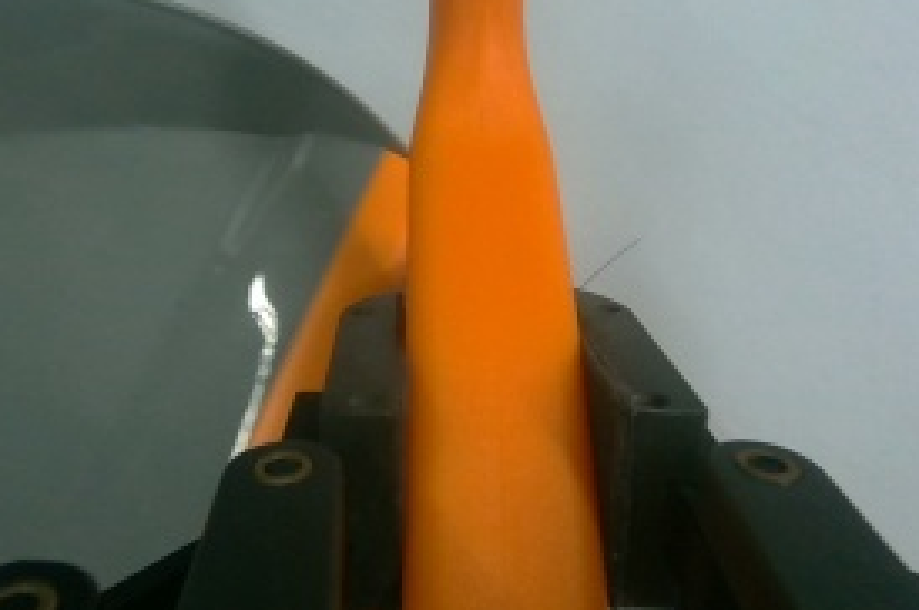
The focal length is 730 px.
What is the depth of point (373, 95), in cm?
19.9
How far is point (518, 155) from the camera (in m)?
0.113
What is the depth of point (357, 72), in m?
0.202
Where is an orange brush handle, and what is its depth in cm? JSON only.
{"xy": [508, 604], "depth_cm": 7.4}
